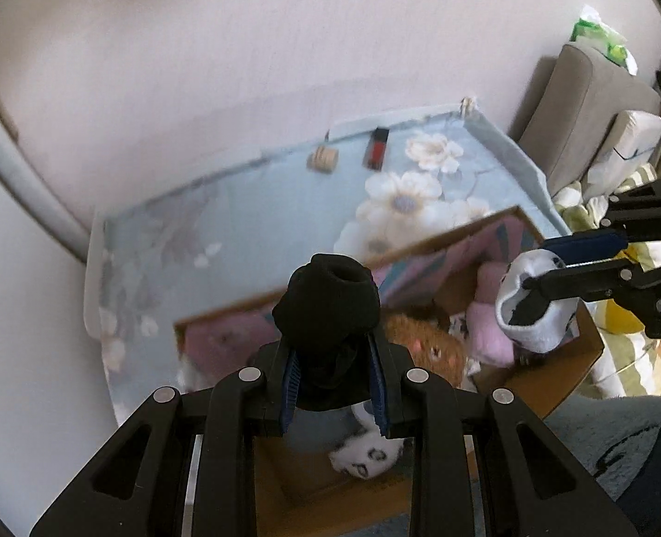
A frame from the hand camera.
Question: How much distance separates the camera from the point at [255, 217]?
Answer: 381 mm

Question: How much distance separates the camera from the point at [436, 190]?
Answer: 394 mm

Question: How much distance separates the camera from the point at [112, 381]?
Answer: 283 mm

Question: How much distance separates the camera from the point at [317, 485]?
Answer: 221 mm

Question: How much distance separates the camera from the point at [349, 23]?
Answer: 244 mm

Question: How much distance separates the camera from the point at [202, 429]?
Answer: 69 mm

